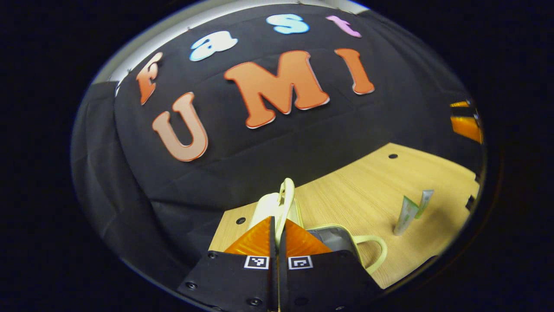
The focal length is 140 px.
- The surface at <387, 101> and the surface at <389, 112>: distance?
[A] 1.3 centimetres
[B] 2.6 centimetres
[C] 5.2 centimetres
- C
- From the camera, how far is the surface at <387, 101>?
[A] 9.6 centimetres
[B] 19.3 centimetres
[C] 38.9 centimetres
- C
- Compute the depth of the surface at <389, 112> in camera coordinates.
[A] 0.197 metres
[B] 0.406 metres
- B
